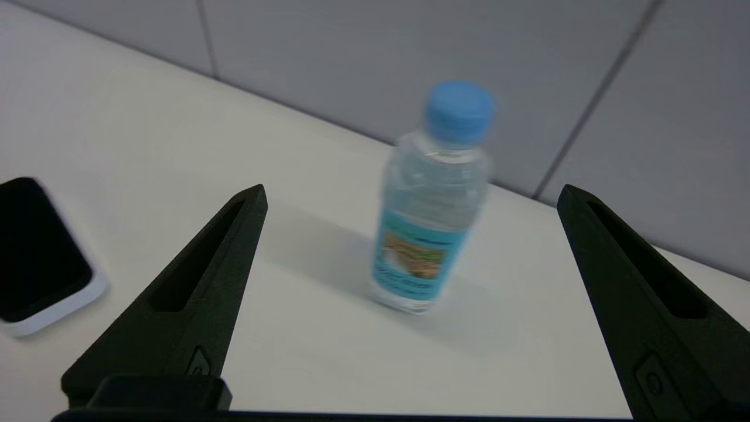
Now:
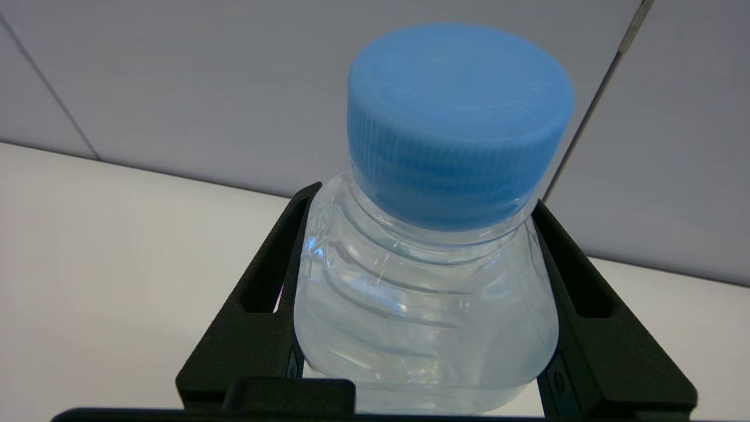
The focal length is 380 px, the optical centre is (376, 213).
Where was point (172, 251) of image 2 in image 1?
[260, 148]
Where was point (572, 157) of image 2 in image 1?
[579, 122]
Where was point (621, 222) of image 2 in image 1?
[612, 185]
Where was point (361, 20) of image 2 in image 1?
out of view
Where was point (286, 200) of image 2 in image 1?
[349, 130]
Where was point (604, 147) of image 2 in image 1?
[604, 117]
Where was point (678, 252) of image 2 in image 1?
[654, 220]
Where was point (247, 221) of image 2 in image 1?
[318, 139]
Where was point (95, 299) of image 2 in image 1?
[205, 168]
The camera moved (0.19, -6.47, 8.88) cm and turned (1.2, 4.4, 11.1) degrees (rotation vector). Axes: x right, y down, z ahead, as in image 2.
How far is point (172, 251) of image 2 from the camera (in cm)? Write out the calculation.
In image 1: (260, 148)
Lens distortion: small
Without the rotation = (260, 148) rotated by (-1.2, -4.4, -11.1) degrees = (218, 181)
Shift in y = 181 - 251 = -70 px
Pixels from centre = 181 - 213 = -32 px
Depth = (focal length × move down - pixels from centre × move ahead) / shift = (380 × (-6.47) - (-32) × 8.88) / (-70) = (-2458.6 - (-284.16)) / (-70) = -2174.44 / (-70) = 31.1 cm
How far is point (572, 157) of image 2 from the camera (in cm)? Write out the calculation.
In image 1: (579, 122)
Lens distortion: small
Without the rotation = (579, 122) rotated by (-1.2, -4.4, -11.1) degrees = (523, 100)
Shift in y = 100 - 157 = -57 px
Pixels from centre = 100 - 213 = -113 px
Depth = (focal length × move down - pixels from centre × move ahead) / shift = (380 × (-6.47) - (-113) × 8.88) / (-57) = (-2458.6 - (-1003.44)) / (-57) = -1455.16 / (-57) = 25.5 cm
